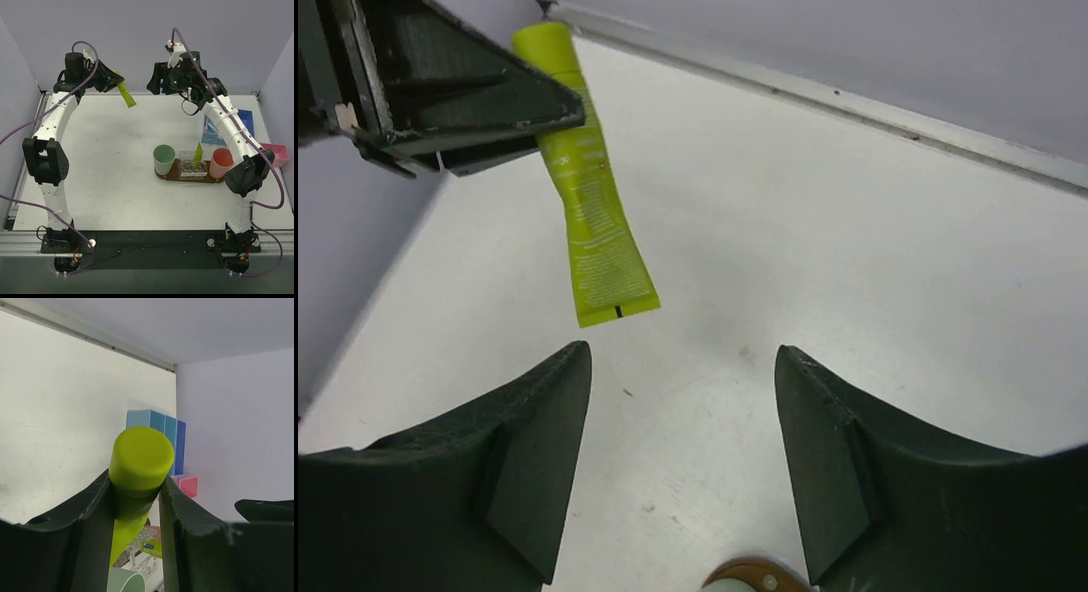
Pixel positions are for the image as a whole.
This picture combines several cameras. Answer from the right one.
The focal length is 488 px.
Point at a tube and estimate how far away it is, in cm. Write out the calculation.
Position in the image: (589, 209)
Edge pixels: (541, 24), (621, 317)
Span in the image = √((621 − 541)² + (317 − 24)²) = 304 px
Physical span ≈ 14.3 cm
Depth = focal length × physical span ÷ span in the image = 488 × 14.3 ÷ 304 = 23.0 cm
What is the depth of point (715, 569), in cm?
43.2
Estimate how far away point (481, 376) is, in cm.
56.5
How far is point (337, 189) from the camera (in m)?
0.607
